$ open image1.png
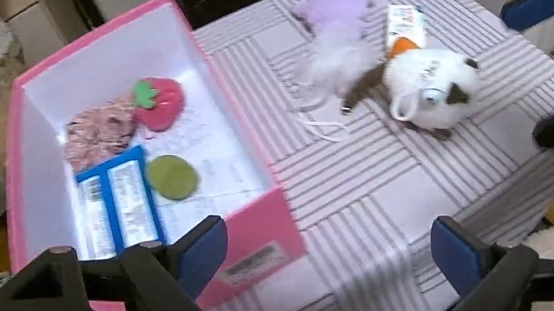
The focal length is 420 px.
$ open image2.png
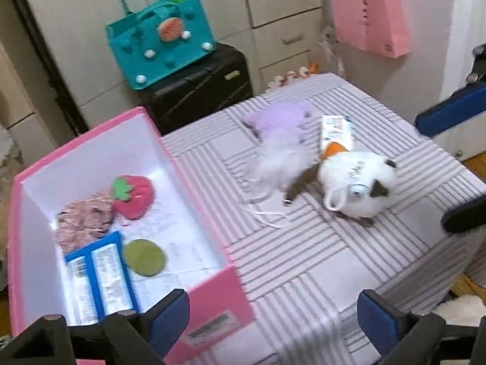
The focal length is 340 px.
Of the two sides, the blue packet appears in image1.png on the left.
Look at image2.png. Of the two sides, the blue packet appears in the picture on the left.
